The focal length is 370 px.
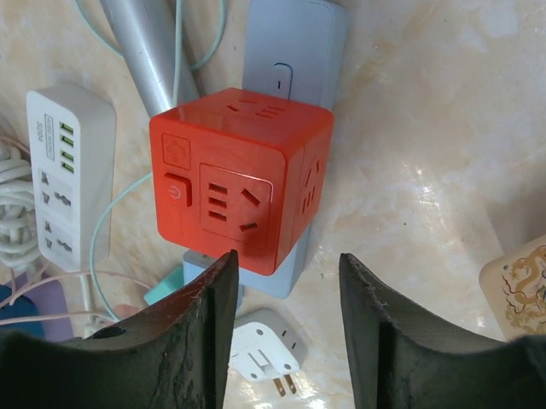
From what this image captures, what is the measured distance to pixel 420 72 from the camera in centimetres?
17.4

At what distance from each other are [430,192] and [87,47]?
0.24 meters

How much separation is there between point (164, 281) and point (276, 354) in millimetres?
106

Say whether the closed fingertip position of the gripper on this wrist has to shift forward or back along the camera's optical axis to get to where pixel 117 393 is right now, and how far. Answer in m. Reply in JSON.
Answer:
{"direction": "back", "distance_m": 0.095}

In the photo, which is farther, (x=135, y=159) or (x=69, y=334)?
(x=69, y=334)

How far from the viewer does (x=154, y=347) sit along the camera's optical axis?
6.1cm

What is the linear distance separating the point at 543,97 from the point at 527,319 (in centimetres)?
9.7

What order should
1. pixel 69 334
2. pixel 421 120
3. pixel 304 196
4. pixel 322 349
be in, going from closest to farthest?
pixel 304 196 < pixel 421 120 < pixel 322 349 < pixel 69 334

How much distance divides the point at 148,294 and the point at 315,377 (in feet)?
0.51

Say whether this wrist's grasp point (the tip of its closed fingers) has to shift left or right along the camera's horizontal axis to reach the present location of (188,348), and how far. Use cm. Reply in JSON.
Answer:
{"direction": "left", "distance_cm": 2.4}

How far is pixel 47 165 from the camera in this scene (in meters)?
0.28

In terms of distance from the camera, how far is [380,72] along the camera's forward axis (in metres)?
0.18

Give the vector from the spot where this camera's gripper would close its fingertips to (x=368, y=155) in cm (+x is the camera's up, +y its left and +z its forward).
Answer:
(4.9, -4.7, 5.4)

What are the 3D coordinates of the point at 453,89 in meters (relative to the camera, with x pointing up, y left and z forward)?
(0.055, -0.087, 0.171)

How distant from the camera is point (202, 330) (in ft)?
0.29

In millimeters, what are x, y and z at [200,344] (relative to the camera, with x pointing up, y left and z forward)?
(-33, 17, 87)

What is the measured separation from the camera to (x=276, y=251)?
148 mm

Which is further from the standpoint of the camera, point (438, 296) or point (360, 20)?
point (438, 296)

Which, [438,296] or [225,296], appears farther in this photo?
[438,296]

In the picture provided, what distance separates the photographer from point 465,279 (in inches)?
8.19

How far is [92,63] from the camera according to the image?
10.35 inches

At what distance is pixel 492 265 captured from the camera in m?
0.16

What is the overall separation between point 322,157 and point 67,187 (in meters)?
0.21

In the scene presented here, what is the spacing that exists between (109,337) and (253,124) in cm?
9.5

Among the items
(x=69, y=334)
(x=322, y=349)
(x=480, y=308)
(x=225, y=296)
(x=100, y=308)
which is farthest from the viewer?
(x=69, y=334)

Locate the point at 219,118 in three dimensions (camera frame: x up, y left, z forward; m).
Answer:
(0.034, 0.021, 0.146)

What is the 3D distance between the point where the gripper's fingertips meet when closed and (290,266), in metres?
0.08
